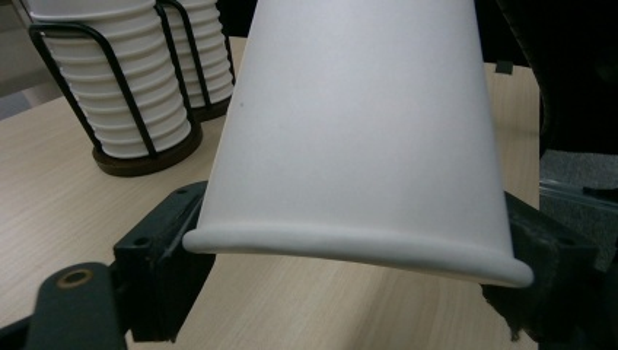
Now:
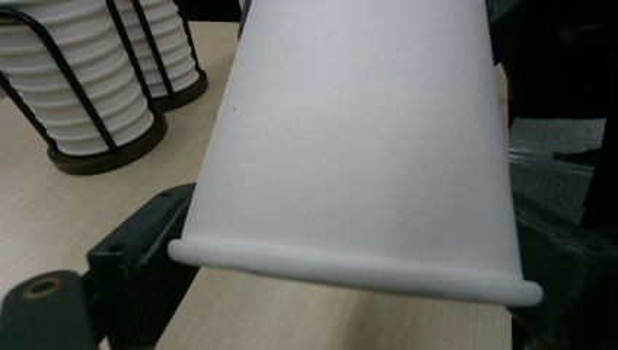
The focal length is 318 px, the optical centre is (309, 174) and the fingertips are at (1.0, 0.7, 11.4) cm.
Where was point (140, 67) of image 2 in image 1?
[183, 79]
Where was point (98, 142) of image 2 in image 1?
[140, 146]
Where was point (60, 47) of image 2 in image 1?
[119, 59]
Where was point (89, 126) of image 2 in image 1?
[134, 131]
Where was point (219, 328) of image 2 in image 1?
[245, 336]
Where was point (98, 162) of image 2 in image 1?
[138, 165]
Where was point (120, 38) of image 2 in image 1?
[169, 52]
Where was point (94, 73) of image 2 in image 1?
[144, 83]
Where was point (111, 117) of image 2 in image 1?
[154, 124]
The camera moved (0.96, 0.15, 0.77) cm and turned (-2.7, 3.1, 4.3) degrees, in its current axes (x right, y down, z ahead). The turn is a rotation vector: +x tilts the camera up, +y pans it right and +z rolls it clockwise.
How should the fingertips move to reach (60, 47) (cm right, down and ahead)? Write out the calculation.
Match in image 1: (119, 59)
Lens distortion: small
Corrected for the turn = (119, 59) rotated by (2.7, -3.1, -4.3) degrees = (82, 53)
Shift in x = 82 - 60 = 22 px
Pixels from centre = 82 - 309 = -227 px
Depth = (focal length · move right - pixels from centre · move ahead) / shift = (318 · 0.96 - (-227) · 0.77) / 22 = (305.28 - (-174.79)) / 22 = 480.07 / 22 = 21.8 cm
Right of the camera ≈ -17.3 cm
Down from the camera ≈ -8.9 cm
From the fingertips = (right, down, depth) - fingertips = (-17.3, -8.9, 21.8) - (1.0, 0.7, 11.4) = (-18.3, -9.6, 10.4) cm
Between the fingers? no
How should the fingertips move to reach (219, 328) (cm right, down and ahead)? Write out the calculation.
Match in image 1: (245, 336)
Lens distortion: small
Corrected for the turn = (245, 336) rotated by (2.7, -3.1, -4.3) degrees = (240, 324)
Shift in x = 240 - 219 = 21 px
Pixels from centre = 240 - 309 = -69 px
Depth = (focal length · move right - pixels from centre · move ahead) / shift = (318 · 0.96 - (-69) · 0.77) / 21 = (305.28 - (-53.13)) / 21 = 358.41 / 21 = 17.1 cm
Right of the camera = (x - centre x) · depth / focal length = (219 - 309) · 17.1 / 318 = -4.8 cm
Down from the camera = (y - centre y) · depth / focal length = (328 - 174) · 17.1 / 318 = 8.3 cm
From the fingertips = (right, down, depth) - fingertips = (-4.8, 8.3, 17.1) - (1.0, 0.7, 11.4) = (-5.8, 7.6, 5.7) cm
Between the fingers? no
